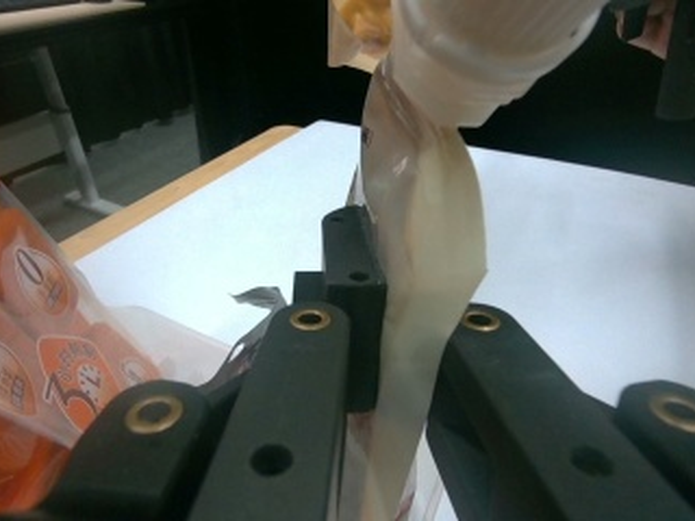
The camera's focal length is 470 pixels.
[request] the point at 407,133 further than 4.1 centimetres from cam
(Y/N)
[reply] Y
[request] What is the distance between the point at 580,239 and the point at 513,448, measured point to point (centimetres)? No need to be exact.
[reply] 45 centimetres
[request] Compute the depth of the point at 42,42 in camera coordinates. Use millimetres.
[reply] 1082 millimetres
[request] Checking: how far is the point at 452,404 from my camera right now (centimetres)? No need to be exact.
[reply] 8 centimetres
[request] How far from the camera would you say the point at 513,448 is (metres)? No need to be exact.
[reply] 0.06 metres
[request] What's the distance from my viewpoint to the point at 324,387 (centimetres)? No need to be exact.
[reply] 6 centimetres
